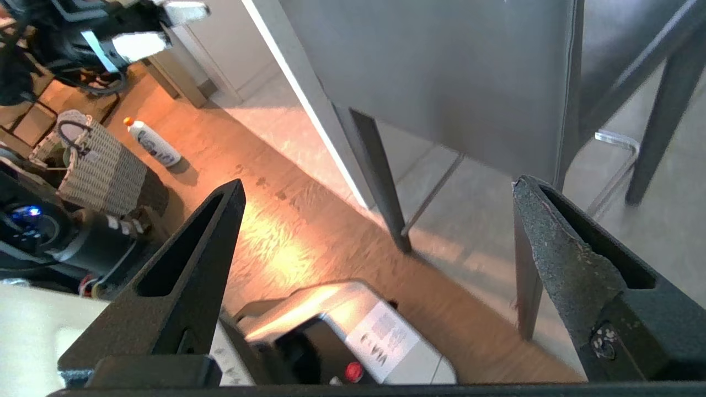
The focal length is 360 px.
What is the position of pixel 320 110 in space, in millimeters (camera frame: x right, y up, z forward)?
(-77, 202, 807)

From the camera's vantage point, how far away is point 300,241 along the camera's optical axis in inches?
42.76

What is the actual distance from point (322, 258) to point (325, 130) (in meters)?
0.378

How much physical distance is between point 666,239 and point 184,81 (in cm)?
191.7

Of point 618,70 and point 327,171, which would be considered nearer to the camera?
point 618,70

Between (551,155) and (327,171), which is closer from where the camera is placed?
(551,155)

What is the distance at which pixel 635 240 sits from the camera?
30.40 inches

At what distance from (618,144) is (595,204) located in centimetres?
20.0

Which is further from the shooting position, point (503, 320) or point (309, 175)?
point (309, 175)

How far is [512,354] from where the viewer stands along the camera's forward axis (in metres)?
0.727

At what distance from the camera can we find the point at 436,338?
79.0 centimetres

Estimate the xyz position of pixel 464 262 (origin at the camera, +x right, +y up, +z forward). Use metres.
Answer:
(0.268, -0.152, 0.874)

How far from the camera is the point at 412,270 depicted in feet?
2.975

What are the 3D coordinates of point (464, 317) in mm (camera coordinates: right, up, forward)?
(244, -262, 797)

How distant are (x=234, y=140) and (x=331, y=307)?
3.486ft

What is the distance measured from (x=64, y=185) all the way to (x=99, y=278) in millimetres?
751

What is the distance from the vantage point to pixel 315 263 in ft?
3.348

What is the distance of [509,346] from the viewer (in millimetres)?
736

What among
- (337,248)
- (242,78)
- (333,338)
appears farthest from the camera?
(242,78)

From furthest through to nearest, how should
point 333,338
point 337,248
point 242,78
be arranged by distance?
point 242,78 → point 337,248 → point 333,338

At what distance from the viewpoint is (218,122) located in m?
1.640

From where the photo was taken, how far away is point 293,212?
115.9 cm

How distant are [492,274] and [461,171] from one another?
33.0 cm
